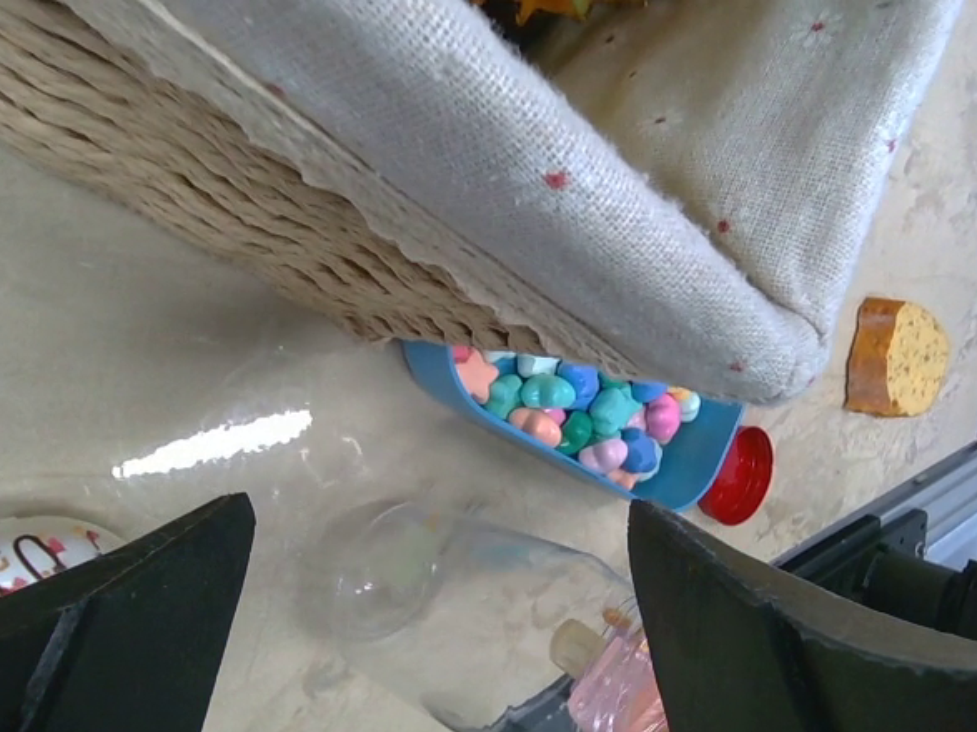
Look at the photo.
Prompt: Would telling the robot to swing its gripper rightward in the camera frame send it away from it or toward it, with respect to the red lid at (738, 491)?
Response: Toward it.

Prompt: Viewed in portrait after an anticlockwise quarter-turn, does the red lid lie toward the top or bottom?
Response: Top.

